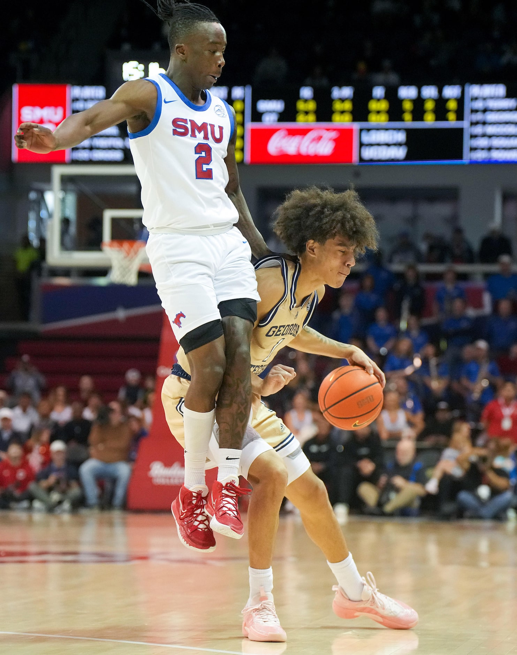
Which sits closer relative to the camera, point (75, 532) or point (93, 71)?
point (75, 532)

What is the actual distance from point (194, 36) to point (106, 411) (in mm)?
8689

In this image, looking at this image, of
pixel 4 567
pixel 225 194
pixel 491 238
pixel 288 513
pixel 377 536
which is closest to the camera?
pixel 225 194

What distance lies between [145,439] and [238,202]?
24.5 ft

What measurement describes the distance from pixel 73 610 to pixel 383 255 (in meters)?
13.1

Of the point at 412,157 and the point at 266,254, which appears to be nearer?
the point at 266,254

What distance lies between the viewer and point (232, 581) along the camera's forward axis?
6.16 meters

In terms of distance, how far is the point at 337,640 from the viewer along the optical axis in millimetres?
4262

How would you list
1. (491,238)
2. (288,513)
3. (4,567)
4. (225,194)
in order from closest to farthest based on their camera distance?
(225,194) < (4,567) < (288,513) < (491,238)

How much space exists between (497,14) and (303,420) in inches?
372

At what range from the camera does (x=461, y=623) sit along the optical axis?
15.5ft

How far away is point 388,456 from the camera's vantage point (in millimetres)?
11039

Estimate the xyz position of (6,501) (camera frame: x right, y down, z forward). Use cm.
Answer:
(-322, 222, 1186)

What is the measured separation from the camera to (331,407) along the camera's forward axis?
15.1 ft

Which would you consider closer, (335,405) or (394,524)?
(335,405)

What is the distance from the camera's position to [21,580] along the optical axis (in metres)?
6.06

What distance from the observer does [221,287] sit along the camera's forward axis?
3.94 m

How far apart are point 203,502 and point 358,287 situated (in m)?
11.7

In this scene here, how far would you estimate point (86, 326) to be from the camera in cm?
1700

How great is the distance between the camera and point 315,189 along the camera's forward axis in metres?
4.41

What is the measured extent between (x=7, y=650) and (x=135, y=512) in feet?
24.6

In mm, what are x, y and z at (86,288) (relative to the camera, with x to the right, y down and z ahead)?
(-3103, -707, 16703)

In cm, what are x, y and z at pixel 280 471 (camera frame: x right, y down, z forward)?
(10, 64, 415)
